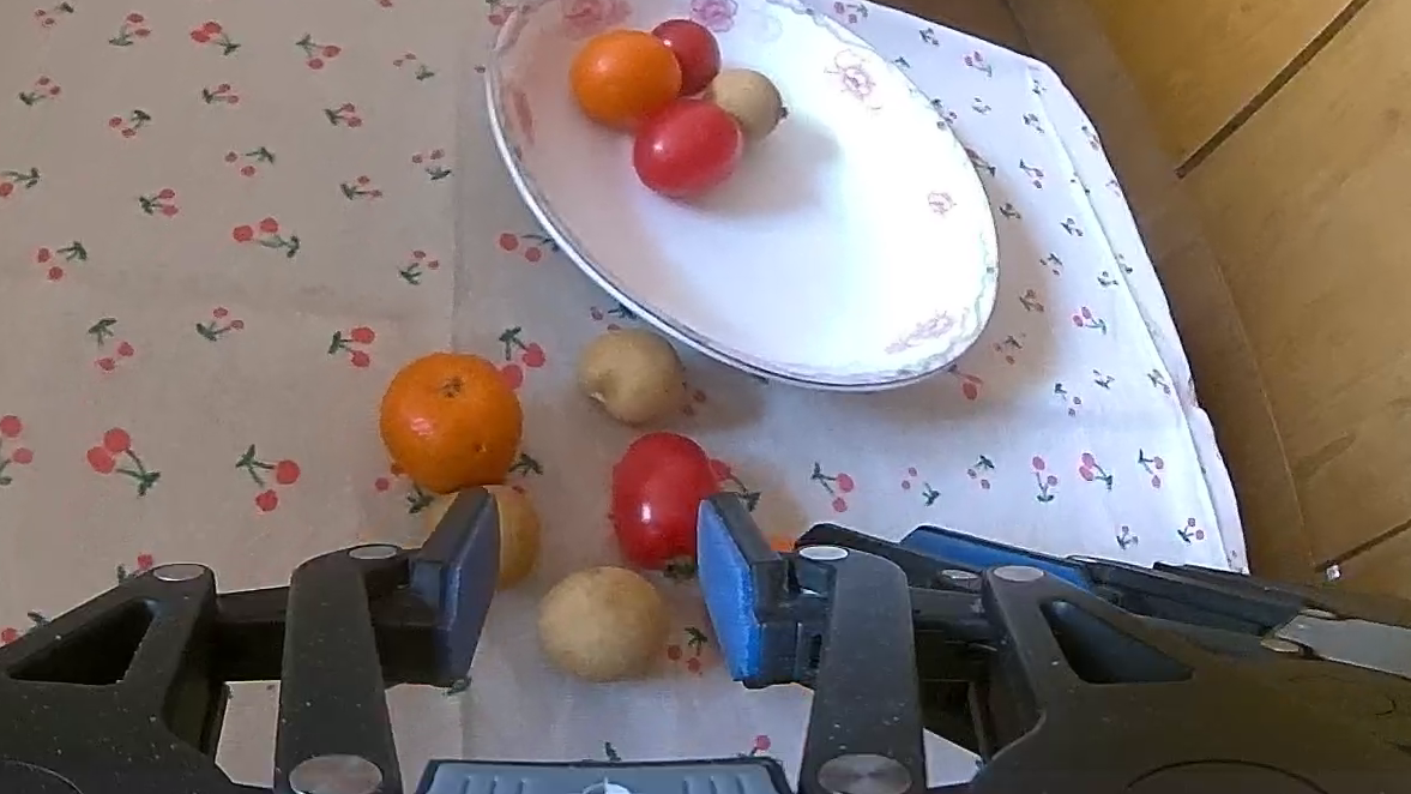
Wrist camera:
For the white flowered plate @ (830, 264) to end up where the red tomato @ (663, 498) is, the camera-frame move is 64 mm to the left, 62 mm down and 91 mm back.
Vertical direction of the tan fruit @ (632, 378) from the red tomato @ (663, 498) in the frame: up
